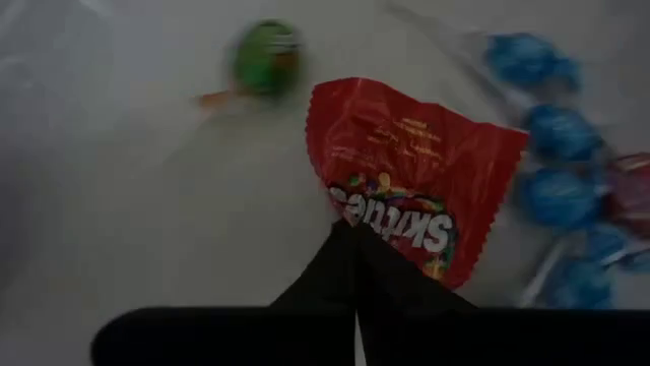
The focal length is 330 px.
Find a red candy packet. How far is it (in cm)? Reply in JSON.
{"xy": [413, 166], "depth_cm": 11.3}
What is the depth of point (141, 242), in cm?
15.4
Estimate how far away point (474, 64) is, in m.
0.141
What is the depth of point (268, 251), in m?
0.147
